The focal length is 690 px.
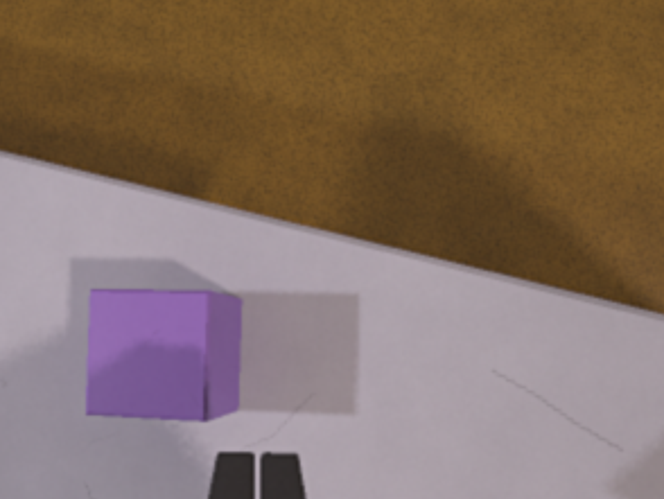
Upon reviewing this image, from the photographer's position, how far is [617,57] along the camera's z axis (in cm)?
94.9

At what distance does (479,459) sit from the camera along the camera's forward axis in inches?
7.54

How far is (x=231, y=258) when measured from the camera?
20.9cm

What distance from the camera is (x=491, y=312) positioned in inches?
7.76

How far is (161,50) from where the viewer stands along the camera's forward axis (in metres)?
1.029

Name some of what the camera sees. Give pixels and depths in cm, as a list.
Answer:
- block [163, 353]: 17.2 cm

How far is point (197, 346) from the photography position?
0.563 ft

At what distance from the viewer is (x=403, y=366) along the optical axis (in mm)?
198
